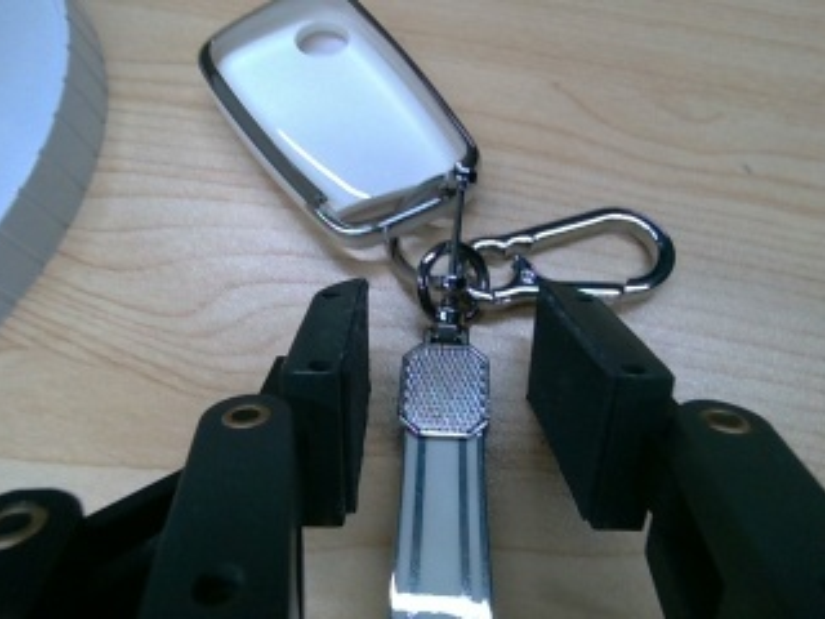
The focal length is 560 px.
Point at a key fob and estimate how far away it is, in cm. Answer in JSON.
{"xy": [344, 122], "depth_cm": 12.2}
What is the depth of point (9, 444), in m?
0.111
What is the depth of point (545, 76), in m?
0.139
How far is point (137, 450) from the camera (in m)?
0.109
